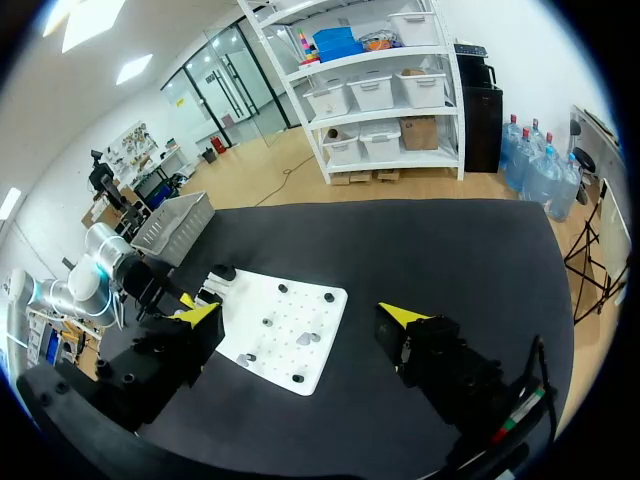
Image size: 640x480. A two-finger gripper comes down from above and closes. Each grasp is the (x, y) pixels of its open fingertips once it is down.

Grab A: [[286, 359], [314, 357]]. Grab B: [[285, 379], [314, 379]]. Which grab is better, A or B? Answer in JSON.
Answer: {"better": "B", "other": "misses"}

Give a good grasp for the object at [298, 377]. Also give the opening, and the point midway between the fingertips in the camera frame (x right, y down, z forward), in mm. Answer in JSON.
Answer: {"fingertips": [[297, 390], [301, 367]], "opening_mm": 33, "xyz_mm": [-10, 184, 221]}

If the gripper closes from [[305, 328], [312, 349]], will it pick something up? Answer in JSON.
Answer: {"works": true}

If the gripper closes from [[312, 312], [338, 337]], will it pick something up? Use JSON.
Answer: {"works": false, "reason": "misses"}

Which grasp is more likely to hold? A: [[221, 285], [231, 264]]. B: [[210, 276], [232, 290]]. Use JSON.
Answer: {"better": "A", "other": "slips"}

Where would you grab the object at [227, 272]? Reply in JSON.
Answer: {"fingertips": [[218, 290], [231, 260]]}

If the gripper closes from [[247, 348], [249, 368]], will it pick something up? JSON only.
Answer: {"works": true}

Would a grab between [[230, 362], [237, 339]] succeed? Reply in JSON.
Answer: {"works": false, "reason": "misses"}

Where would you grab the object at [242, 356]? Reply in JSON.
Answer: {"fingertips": [[247, 373], [250, 343]]}

